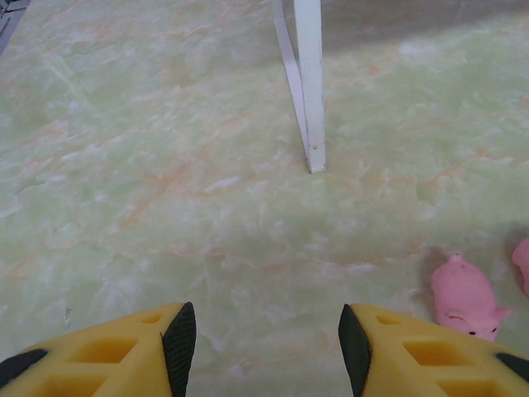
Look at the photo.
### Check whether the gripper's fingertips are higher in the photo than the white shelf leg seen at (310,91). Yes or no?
no

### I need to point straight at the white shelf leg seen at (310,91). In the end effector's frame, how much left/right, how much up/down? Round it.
right: 2 centimetres, up: 4 centimetres

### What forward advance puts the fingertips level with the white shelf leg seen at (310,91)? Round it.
12 centimetres

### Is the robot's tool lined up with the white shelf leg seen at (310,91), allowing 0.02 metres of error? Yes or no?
no

